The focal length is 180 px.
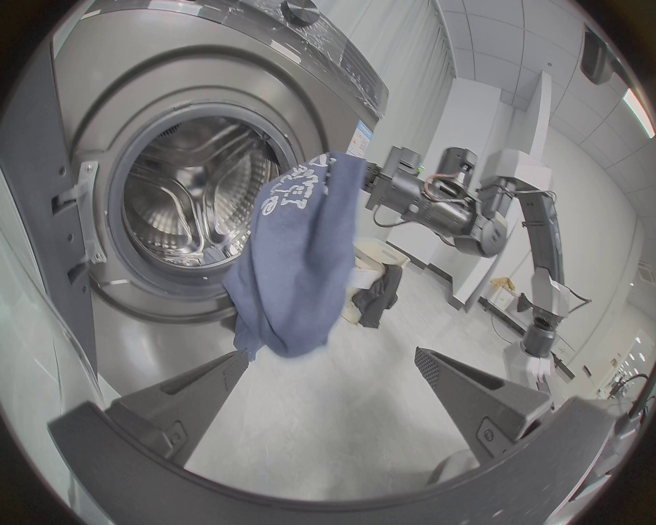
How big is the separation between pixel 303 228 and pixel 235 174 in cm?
45.2

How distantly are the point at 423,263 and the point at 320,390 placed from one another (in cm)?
239.6

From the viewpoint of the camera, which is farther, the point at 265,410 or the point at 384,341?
the point at 384,341

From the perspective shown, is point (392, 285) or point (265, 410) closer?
point (265, 410)

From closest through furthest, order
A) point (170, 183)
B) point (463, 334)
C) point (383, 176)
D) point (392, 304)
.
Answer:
point (383, 176) → point (170, 183) → point (392, 304) → point (463, 334)

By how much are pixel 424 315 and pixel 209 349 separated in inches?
53.88

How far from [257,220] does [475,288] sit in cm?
204.4

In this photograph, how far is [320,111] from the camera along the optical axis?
257mm

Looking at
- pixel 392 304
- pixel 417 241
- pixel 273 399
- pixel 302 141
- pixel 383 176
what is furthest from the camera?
pixel 417 241

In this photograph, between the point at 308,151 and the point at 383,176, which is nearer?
the point at 383,176

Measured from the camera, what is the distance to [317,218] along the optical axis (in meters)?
0.210

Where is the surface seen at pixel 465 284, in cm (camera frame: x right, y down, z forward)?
(138.8, 23.0, 150.5)

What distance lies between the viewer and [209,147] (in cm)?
38.1

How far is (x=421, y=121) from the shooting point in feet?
5.053

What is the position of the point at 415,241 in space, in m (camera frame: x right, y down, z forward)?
(1.281, -0.295, 2.404)

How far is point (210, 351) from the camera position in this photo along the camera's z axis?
38.1 centimetres

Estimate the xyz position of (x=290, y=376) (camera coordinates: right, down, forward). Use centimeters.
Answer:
(-12.4, 39.1, 52.8)

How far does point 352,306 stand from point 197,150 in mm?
820

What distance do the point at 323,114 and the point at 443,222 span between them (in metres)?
0.274

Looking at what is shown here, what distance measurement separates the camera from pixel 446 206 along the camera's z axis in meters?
0.207

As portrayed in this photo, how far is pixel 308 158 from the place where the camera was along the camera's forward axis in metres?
0.312

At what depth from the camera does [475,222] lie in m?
0.200

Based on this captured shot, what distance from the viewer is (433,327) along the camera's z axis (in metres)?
1.121
